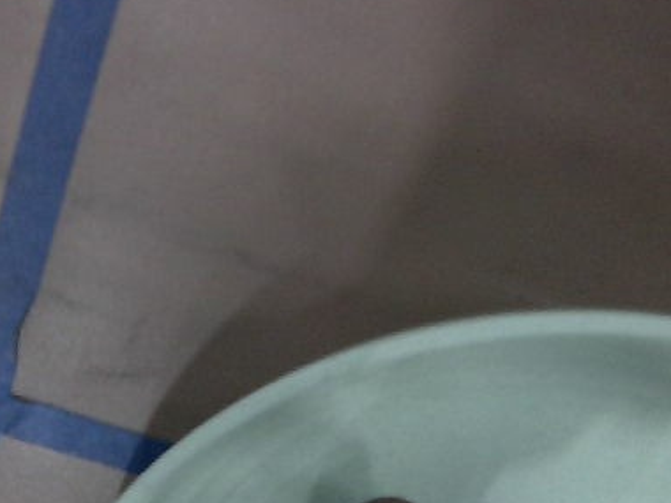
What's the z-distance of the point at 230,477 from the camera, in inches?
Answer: 6.1 in.
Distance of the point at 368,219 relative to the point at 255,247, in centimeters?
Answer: 2.1 cm.
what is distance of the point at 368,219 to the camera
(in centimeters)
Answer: 14.6 cm.
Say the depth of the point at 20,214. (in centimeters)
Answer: 14.5 cm.
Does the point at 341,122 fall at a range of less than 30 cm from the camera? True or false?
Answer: True.
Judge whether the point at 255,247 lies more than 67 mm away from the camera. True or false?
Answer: True.
